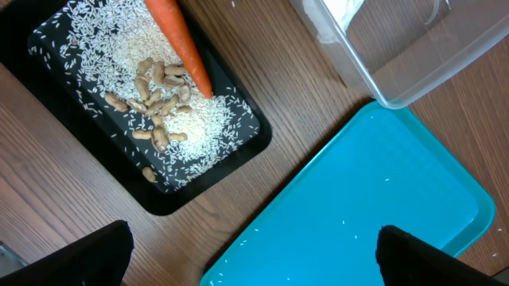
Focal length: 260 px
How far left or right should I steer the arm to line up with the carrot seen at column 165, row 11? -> 9.5 centimetres left
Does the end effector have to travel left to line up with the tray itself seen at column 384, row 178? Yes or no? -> no
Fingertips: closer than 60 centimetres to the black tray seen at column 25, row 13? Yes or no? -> yes
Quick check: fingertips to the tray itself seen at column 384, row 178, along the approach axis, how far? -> 24.9 centimetres
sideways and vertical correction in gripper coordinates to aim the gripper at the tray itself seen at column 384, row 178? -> 19.2 centimetres right; 14.2 centimetres down
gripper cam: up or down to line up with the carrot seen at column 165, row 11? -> up
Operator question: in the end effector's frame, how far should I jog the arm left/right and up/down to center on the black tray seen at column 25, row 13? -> 24.5 centimetres left; 7.7 centimetres up
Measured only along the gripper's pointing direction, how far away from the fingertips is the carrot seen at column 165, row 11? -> 23.2 centimetres
